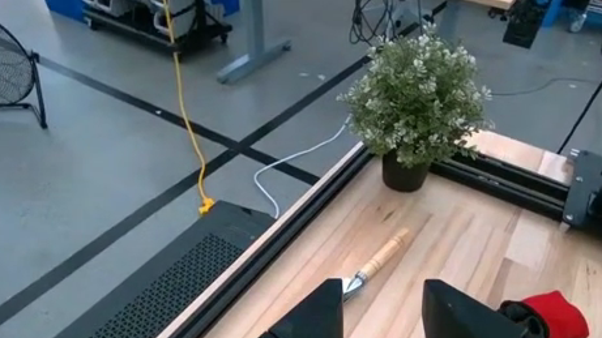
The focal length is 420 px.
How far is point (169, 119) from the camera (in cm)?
228.5
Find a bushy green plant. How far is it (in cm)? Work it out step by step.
Position in the image: (414, 99)
Endpoints: (350, 128), (473, 80)
Size in pixels = √((473 − 350)² + (128 − 80)²) = 132 px
Real size ≈ 16.4 cm
Distance = focal length × real size / size in pixels = 420 × 16.4 / 132 = 52.2 cm
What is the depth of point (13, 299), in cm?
142.3
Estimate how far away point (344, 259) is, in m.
0.542
